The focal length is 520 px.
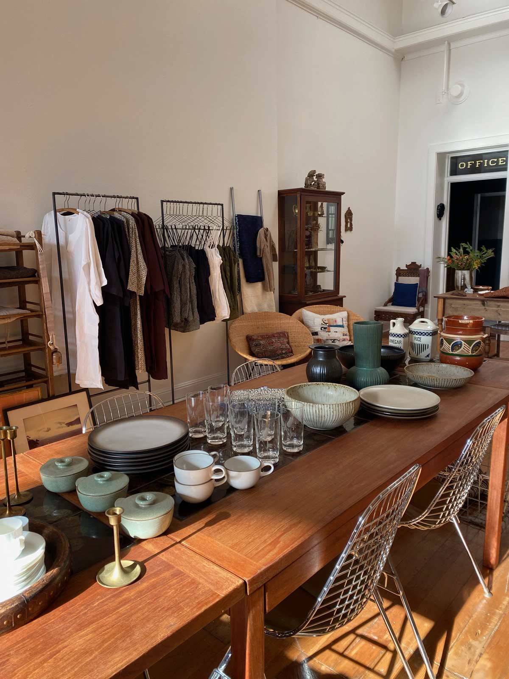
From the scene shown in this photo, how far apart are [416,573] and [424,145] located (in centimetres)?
673

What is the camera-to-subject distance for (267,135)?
5.27 metres

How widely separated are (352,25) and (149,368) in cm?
521

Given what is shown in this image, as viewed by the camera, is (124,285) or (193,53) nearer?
(124,285)

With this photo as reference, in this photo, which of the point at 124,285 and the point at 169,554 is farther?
the point at 124,285

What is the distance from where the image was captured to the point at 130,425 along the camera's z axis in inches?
71.4

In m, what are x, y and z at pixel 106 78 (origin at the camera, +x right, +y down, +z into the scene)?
(-1.09, -1.92, 3.85)

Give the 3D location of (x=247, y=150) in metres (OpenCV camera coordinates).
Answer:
(-0.07, -1.84, 5.09)

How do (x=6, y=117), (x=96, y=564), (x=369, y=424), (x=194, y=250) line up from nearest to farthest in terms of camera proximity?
(x=96, y=564) → (x=369, y=424) → (x=6, y=117) → (x=194, y=250)

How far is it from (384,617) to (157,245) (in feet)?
9.17

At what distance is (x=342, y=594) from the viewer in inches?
61.0

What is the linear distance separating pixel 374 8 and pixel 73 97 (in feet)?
16.6

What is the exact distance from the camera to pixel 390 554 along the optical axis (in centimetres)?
251

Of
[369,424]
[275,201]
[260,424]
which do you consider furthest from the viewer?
[275,201]

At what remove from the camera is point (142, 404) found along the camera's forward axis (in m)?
4.35

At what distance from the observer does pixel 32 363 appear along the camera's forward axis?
3.57 m

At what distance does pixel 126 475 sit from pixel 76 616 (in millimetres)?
543

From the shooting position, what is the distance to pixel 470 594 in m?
2.27

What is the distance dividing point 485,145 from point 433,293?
84.3 inches

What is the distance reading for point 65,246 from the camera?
3400 mm

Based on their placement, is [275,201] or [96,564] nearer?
[96,564]

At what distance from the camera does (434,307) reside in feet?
25.8

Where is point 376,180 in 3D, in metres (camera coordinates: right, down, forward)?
(1.73, -2.25, 7.41)
